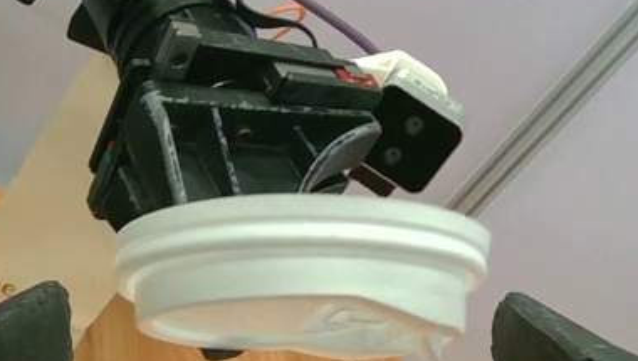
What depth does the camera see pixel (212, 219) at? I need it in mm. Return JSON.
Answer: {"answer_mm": 139}
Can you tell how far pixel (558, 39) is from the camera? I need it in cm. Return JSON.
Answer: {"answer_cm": 88.7}
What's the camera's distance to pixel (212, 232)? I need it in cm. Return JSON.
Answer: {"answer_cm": 13.8}
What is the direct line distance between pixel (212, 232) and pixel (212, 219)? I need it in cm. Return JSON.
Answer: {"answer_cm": 0.3}
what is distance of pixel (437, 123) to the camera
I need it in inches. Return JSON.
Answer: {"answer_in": 12.3}
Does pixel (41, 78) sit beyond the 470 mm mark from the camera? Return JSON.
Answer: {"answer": true}
